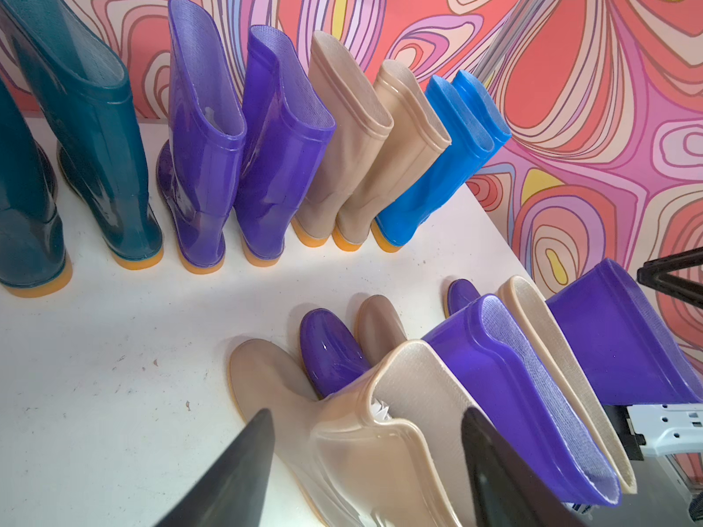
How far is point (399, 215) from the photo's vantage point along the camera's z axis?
547 mm

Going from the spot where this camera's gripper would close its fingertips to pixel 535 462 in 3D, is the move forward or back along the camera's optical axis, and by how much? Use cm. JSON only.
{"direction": "forward", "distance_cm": 11.9}

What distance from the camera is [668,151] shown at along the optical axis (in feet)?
1.723

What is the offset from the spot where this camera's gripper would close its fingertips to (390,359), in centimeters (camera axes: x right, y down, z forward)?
(1.9, 0.7, 8.8)

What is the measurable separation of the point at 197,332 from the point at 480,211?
29.04 inches

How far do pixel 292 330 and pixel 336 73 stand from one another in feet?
1.083

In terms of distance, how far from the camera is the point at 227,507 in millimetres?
69

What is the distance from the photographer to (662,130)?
1.733 feet

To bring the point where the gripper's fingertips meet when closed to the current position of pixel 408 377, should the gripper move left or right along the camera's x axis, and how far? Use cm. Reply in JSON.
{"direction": "right", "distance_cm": 3.5}

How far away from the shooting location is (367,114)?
0.325 m

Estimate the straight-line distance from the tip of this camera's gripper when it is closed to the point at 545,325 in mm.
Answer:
247

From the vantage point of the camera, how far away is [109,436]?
1.072 ft

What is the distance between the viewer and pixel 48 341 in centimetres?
34.8

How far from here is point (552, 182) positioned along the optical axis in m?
0.709

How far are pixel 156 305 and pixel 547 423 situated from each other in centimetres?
44.8

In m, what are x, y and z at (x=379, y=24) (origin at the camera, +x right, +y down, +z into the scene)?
(0.061, -0.475, 0.613)

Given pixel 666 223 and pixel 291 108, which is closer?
pixel 291 108

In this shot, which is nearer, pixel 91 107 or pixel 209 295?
pixel 91 107

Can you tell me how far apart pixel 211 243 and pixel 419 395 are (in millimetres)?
311

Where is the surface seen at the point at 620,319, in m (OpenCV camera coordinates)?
(0.326, 0.063, 0.339)

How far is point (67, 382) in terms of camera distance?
1.102 feet

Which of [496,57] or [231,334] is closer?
[231,334]

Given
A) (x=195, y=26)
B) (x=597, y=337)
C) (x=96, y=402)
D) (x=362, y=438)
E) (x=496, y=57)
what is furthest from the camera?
(x=496, y=57)

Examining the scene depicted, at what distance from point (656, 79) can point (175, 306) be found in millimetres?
913

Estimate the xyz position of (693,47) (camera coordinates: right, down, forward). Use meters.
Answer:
(0.607, -0.359, 0.480)

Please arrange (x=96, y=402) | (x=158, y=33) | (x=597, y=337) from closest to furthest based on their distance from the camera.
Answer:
(x=96, y=402) → (x=597, y=337) → (x=158, y=33)

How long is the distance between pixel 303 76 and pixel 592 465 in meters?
0.403
